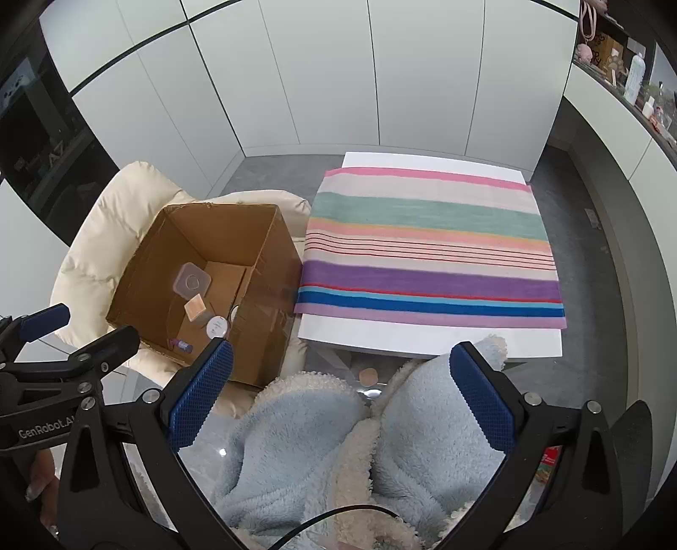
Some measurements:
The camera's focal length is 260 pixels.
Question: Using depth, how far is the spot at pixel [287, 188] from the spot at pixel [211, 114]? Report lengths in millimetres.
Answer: Around 659 millimetres.

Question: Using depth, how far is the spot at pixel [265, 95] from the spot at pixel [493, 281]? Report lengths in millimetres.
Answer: Around 1378 millimetres.

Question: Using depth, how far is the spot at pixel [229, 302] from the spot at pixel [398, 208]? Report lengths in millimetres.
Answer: Around 458 millimetres.

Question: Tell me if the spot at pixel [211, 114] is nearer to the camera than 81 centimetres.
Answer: No.

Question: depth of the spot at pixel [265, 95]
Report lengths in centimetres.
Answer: Around 115.2 centimetres.

